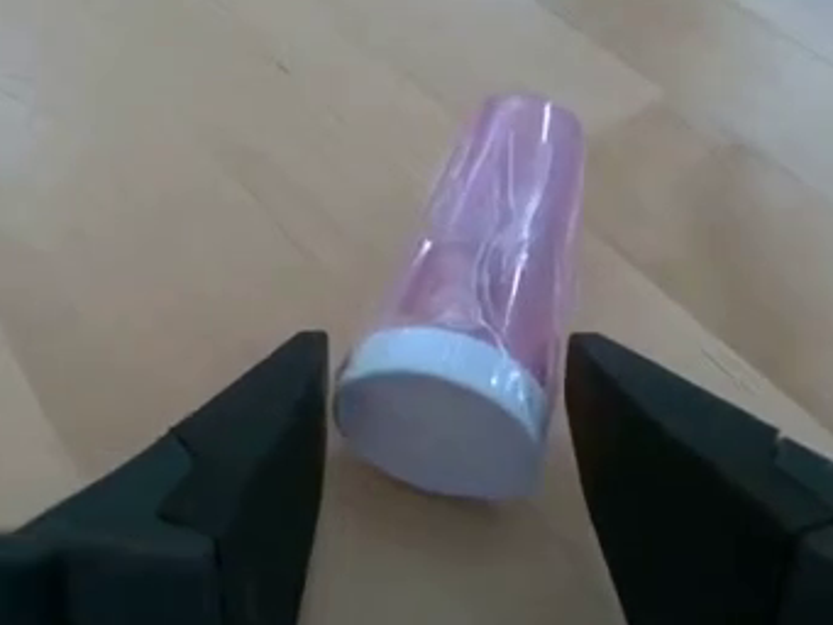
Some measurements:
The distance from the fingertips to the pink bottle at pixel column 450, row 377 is 0.6in.
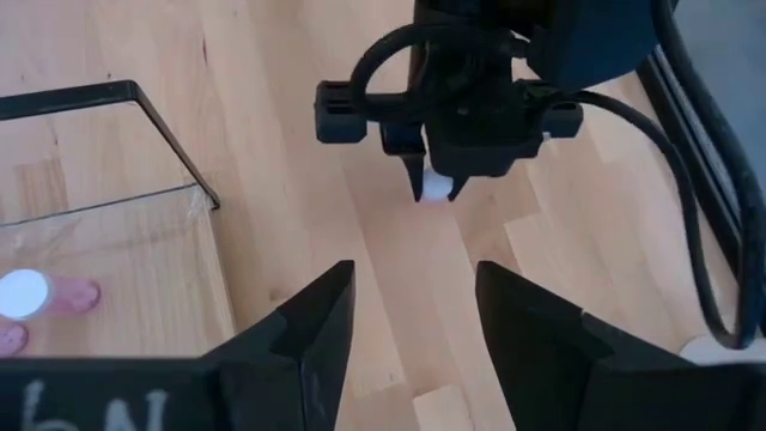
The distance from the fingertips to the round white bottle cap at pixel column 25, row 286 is 9.6in.
